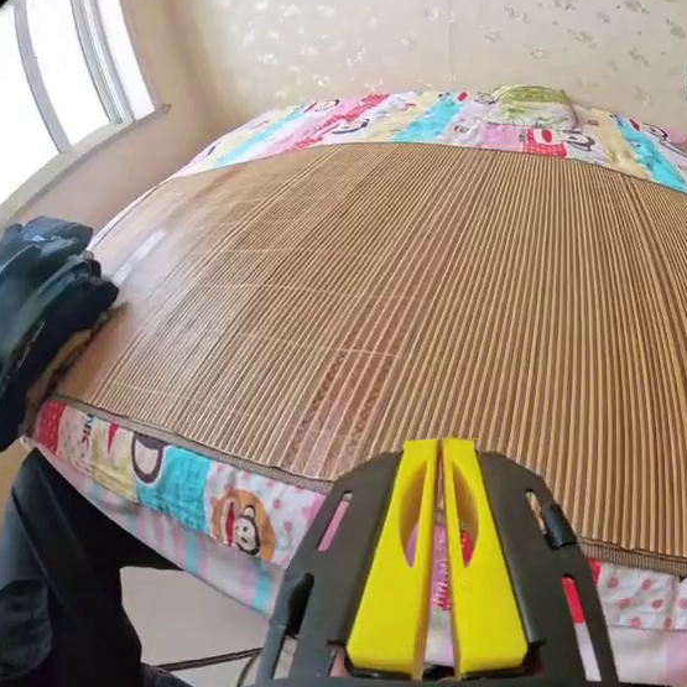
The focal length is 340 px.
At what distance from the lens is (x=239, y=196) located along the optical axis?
916 millimetres

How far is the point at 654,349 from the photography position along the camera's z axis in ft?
1.034

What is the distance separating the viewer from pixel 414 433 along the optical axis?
0.321 metres

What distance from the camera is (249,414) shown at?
0.394 m

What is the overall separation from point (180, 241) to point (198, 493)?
0.671 m

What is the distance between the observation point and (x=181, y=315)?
1.925 feet

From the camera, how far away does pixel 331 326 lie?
46.0cm

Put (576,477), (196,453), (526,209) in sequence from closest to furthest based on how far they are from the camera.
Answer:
(576,477)
(196,453)
(526,209)

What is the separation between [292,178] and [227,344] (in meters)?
0.594

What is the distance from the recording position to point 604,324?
14.09 inches

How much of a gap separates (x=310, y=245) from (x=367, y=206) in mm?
155

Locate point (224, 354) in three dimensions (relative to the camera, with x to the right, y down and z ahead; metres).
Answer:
(-0.162, 0.008, 0.478)

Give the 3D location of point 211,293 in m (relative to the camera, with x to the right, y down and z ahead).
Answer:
(-0.226, -0.093, 0.599)

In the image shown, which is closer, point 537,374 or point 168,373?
point 537,374

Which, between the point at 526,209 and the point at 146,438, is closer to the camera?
the point at 146,438

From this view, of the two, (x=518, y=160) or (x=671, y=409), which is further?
(x=518, y=160)

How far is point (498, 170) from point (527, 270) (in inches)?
16.47

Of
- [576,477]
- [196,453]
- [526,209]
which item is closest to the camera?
[576,477]

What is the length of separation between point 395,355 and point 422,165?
616 millimetres

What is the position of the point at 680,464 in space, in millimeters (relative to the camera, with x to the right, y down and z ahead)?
(327, 94, 217)

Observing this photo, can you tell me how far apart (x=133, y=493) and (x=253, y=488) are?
19.4 cm

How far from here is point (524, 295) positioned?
1.376 feet

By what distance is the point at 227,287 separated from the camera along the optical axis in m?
0.596
